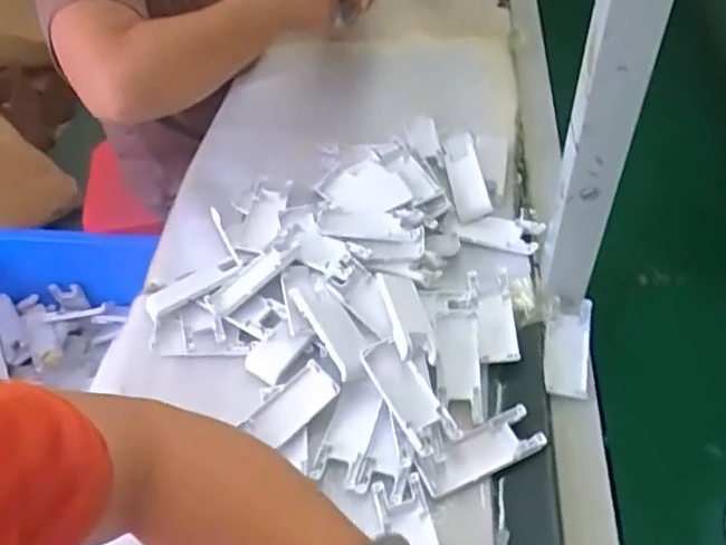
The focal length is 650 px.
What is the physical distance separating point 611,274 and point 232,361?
38.4cm

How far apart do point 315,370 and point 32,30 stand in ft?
4.98

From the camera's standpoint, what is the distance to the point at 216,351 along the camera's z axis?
608mm

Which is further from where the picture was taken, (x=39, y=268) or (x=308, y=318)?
(x=39, y=268)

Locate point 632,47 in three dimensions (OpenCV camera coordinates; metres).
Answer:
(0.184, -0.154, 0.441)

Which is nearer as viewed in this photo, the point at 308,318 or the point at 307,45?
the point at 308,318

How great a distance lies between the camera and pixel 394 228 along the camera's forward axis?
0.65m

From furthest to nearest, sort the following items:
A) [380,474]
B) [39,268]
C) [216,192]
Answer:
[39,268], [216,192], [380,474]

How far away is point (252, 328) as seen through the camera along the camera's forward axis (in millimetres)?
606

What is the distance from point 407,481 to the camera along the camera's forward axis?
0.52 meters

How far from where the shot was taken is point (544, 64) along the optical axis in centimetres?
94.1

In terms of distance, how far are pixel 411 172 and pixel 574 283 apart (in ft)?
0.78

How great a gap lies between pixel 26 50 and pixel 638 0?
5.717 ft

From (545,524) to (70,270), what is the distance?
0.68m

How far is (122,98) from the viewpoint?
66.5 cm

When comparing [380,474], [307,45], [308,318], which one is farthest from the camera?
[307,45]

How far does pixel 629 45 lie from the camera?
1.444 feet

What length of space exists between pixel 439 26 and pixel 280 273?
64.6 centimetres

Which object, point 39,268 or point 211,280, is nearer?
point 211,280

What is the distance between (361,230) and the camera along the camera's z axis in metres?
0.66

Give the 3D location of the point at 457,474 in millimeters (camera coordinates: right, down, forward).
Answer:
(76, 162, 519)

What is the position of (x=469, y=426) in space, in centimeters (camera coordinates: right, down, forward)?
(9.1, 13.1, 55.1)

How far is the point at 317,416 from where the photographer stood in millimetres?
555
